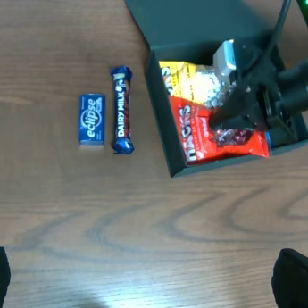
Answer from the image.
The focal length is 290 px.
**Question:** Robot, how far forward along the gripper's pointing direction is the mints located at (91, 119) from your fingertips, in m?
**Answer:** 0.357 metres

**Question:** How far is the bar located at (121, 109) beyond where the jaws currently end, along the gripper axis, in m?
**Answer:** 0.365 metres

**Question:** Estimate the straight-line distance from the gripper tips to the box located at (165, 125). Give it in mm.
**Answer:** 359 millimetres

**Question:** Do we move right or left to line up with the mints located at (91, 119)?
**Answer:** Left

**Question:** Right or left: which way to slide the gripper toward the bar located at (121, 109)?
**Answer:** Left

